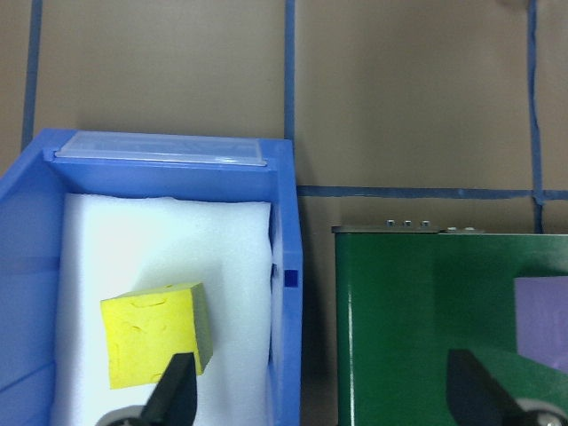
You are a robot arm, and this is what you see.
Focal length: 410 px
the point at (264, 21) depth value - 0.40 m
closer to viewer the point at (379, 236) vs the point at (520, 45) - the point at (379, 236)
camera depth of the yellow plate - not visible
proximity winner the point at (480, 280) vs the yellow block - the yellow block
